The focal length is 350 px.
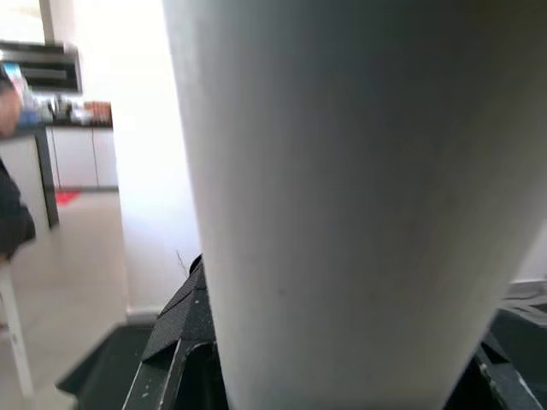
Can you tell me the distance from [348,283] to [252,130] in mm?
25

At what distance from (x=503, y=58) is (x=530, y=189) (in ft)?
0.06

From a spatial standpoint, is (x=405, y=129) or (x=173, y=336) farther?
(x=173, y=336)

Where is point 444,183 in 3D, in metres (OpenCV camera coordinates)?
(0.021, -0.002, 0.043)

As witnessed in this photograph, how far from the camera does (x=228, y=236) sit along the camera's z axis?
53 millimetres

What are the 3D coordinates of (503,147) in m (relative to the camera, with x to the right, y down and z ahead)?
(0.028, -0.006, 0.042)

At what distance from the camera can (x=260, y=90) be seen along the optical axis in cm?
4.2

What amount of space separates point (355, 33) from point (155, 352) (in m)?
0.06

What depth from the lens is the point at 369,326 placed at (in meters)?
0.05

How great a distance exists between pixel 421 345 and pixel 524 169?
0.03 metres

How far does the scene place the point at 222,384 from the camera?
0.208 feet

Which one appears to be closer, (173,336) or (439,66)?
(439,66)

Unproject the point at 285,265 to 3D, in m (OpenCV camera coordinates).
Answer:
(0.002, 0.009, 0.050)

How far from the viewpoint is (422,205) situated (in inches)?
1.73

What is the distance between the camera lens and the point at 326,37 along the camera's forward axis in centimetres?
3.8

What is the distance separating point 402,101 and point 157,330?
0.06 meters

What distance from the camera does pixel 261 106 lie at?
0.140 feet

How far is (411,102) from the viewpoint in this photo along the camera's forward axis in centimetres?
3.9

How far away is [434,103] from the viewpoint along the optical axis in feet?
0.13

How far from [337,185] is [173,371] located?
4.3cm
